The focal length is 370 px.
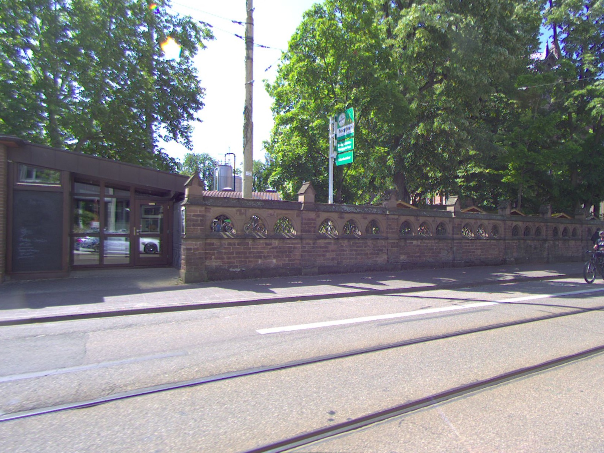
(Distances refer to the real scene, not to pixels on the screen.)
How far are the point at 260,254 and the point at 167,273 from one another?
8.76ft

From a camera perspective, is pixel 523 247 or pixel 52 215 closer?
pixel 52 215

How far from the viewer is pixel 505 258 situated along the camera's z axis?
54.4ft

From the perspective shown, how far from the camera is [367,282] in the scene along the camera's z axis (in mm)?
10684

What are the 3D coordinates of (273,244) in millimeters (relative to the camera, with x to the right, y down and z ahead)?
(-869, 539, 11314)

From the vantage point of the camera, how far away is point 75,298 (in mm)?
7756

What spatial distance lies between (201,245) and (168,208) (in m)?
2.88

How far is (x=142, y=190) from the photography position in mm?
13262

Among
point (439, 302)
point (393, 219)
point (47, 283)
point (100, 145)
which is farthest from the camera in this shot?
point (100, 145)

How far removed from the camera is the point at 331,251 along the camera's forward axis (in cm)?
1229

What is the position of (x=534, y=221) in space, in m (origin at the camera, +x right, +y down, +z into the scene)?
(11.62, -0.23, 18.08)

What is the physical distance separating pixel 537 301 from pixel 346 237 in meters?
6.01

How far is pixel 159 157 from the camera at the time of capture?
991 inches

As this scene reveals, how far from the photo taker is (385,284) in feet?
34.1

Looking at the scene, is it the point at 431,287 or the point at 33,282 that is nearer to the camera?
the point at 33,282

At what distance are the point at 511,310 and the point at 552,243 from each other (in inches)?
587

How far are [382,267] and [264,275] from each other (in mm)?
4572

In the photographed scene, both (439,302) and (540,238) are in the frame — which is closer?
(439,302)

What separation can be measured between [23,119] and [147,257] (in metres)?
11.2

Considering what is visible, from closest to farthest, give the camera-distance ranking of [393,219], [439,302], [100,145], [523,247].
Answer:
[439,302], [393,219], [523,247], [100,145]

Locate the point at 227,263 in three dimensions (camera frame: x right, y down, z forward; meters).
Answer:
(-2.11, 1.01, 10.67)

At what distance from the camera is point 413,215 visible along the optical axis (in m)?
14.2

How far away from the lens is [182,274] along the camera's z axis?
9.92 meters
